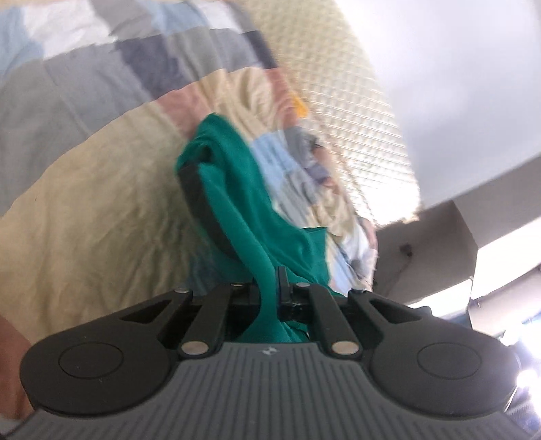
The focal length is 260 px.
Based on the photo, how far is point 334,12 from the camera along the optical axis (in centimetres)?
86.4

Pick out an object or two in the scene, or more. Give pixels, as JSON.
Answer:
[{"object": "large teal-green knit garment", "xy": [237, 190]}]

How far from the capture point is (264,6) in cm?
86.0

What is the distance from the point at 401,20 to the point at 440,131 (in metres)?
0.734

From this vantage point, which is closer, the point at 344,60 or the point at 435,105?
the point at 344,60

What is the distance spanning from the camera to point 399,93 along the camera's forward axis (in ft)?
3.888

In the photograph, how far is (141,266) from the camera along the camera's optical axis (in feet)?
1.020

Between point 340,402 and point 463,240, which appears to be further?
point 463,240

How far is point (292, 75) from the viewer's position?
3.536ft

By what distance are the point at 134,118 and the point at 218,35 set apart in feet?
1.739

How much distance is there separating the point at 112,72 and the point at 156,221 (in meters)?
0.295

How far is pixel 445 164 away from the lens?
4.738ft

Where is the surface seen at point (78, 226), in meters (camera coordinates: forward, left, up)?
(0.243, 0.229, -0.009)

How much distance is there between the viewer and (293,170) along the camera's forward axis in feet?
2.963

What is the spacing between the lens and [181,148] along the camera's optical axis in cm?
47.5

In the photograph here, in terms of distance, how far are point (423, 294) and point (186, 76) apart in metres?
2.027

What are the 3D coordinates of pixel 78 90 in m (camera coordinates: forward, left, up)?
(0.276, 0.301, 0.198)

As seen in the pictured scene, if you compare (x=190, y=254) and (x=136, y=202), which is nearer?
(x=136, y=202)
